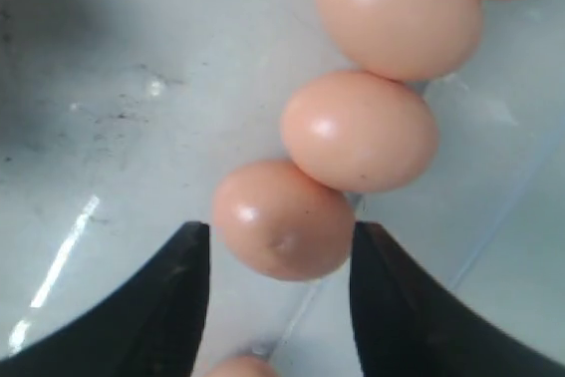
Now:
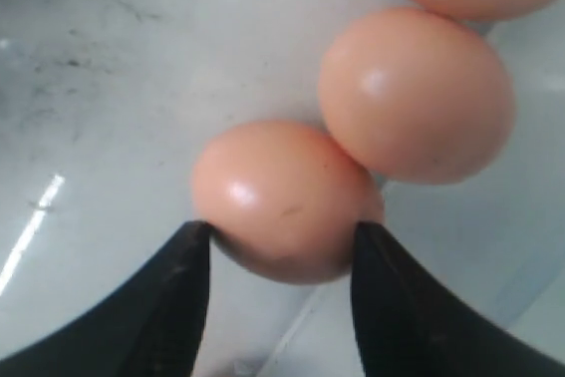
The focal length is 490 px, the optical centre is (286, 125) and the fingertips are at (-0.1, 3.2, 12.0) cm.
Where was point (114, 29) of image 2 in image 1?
[150, 92]
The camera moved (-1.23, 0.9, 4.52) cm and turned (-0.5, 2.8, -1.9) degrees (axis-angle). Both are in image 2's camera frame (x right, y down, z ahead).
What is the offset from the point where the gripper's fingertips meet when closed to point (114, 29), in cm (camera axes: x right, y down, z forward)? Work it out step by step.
In image 1: (150, 92)
Lens distortion: small
Without the rotation = (150, 92) rotated by (0.5, -2.8, 1.9) degrees = (125, 82)
Disparity in y = 82 - 29 = 53 px
Pixels from centre = 82 - 125 = -43 px
Depth = (focal length × move down - pixels from centre × move ahead) / disparity = (490 × 0.9 - (-43) × 4.52) / 53 = (441 - (-194.36)) / 53 = 635.36 / 53 = 12.0 cm
Right of the camera = (x - centre x) × depth / focal length = (114 - 286) × 12.0 / 490 = -4.2 cm
Down from the camera = (y - centre y) × depth / focal length = (29 - 125) × 12.0 / 490 = -2.4 cm
From the fingertips = (right, down, depth) - fingertips = (-4.2, -2.4, 12.0) - (-0.1, 3.2, 12.0) = (-4.1, -5.6, 0.0) cm
Between the fingers? no
